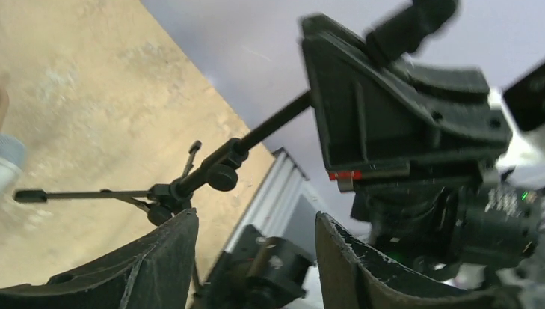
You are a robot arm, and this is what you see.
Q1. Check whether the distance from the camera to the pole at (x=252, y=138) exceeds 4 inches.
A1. Yep.

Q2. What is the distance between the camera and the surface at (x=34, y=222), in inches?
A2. 14.2

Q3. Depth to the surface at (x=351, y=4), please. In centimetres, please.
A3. 48.1

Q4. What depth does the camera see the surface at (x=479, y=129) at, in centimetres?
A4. 16.7

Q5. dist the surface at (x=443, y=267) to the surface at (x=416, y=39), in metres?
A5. 0.211

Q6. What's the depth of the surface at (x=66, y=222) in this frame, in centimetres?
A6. 38.4

